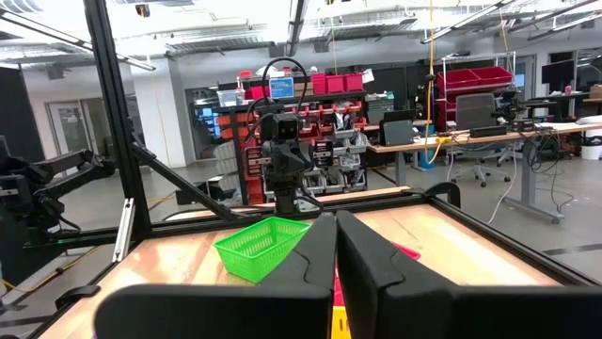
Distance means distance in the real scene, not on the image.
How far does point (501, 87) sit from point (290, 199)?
3.760m

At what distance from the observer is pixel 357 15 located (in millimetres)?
4214

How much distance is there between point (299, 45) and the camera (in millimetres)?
4638

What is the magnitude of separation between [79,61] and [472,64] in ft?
18.413

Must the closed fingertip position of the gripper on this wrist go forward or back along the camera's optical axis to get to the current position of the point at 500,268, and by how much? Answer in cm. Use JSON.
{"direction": "forward", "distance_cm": 34.8}

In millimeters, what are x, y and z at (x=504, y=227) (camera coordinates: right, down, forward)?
(1536, 431, 2295)

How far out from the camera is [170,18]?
154.31 inches

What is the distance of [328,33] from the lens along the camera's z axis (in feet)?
14.648

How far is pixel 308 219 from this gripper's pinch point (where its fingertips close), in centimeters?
64.8

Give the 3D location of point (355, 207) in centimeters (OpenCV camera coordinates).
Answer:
(13.2, 9.3, 76.2)

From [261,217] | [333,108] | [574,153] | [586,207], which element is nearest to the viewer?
[261,217]

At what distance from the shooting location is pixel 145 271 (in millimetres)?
572

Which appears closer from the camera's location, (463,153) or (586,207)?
(586,207)

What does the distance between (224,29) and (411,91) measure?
2.716 metres

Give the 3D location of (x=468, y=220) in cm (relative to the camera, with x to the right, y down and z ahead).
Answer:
(33.8, 10.2, 61.5)

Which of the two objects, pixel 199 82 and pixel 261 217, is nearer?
pixel 261 217

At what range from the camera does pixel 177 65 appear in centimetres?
478.5

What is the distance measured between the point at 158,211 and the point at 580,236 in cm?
377.2

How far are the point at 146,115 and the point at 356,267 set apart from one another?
17.775 feet

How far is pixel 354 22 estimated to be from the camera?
167.16 inches

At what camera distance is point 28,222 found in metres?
0.699

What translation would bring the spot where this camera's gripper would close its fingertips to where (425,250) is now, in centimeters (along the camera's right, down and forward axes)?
(20.7, 12.3, 42.7)

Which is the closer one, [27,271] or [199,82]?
[27,271]

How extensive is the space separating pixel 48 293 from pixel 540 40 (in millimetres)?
6438

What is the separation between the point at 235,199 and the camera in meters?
2.779

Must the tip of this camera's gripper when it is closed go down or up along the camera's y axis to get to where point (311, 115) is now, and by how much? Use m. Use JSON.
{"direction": "up", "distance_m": 0.412}

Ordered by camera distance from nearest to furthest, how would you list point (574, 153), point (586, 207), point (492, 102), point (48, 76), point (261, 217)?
point (261, 217), point (586, 207), point (492, 102), point (574, 153), point (48, 76)
